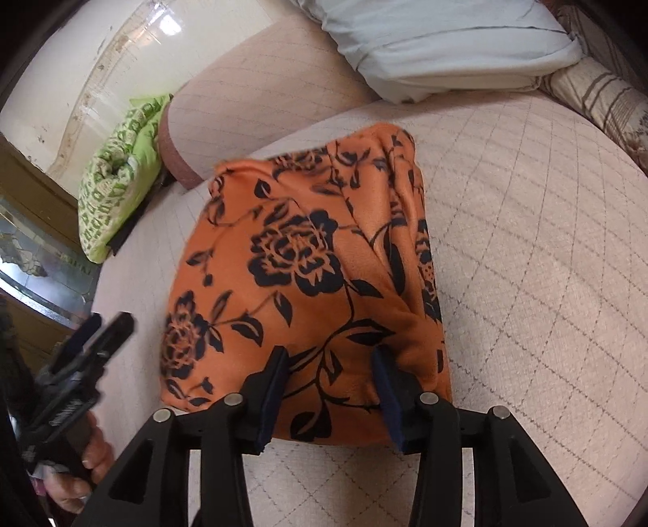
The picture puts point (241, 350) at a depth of 14 cm.
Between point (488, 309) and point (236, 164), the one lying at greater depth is point (236, 164).
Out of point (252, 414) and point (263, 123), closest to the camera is point (252, 414).
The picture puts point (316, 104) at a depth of 33 cm.
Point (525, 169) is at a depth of 14 cm.
